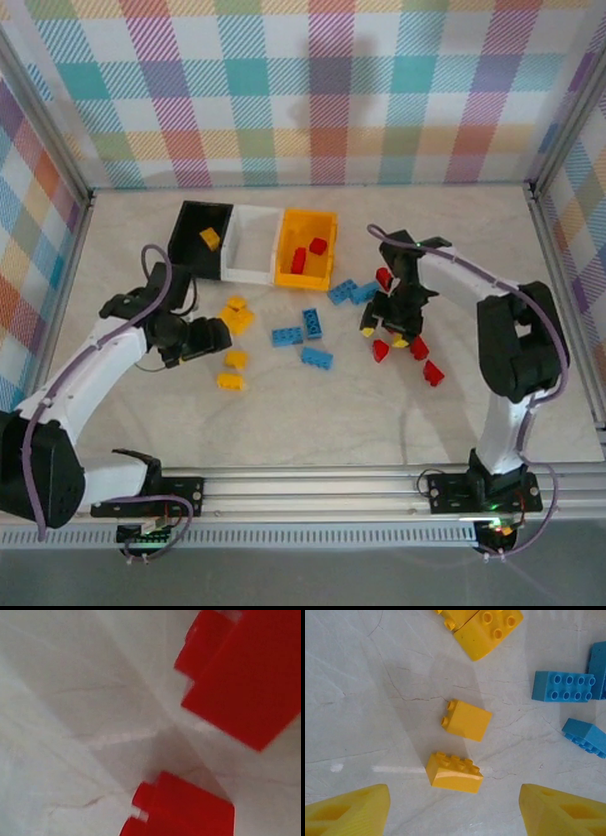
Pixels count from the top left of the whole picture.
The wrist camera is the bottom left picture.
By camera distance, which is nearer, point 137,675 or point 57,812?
point 137,675

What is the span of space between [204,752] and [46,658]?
0.057 m

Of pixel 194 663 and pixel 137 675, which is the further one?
pixel 137 675

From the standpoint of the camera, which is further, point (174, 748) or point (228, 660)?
point (174, 748)

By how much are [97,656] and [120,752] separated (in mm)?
34

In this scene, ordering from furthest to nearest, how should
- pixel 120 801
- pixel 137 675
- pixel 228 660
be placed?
pixel 120 801, pixel 137 675, pixel 228 660

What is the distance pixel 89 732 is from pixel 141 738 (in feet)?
0.059

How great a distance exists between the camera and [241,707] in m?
0.066

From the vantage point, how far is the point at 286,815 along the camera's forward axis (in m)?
0.118

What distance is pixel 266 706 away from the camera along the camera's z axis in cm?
6.5

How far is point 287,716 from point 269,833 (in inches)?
2.95

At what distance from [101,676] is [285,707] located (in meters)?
0.057

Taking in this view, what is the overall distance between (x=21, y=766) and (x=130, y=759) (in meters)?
0.046

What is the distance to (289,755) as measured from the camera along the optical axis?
10.5 cm

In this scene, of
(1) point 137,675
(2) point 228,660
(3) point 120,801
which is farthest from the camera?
(3) point 120,801

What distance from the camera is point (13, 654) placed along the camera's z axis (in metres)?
0.107

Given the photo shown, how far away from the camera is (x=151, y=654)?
0.320 ft

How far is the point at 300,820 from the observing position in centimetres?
11.8

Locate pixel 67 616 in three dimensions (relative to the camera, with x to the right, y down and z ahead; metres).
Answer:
(-0.023, -0.029, 0.097)

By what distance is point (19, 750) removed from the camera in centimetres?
12.9

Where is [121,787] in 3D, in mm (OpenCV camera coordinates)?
(-11, 24, 128)

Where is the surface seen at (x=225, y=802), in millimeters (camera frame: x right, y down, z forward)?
(26, 28, 120)

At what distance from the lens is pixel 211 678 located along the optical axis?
65 millimetres
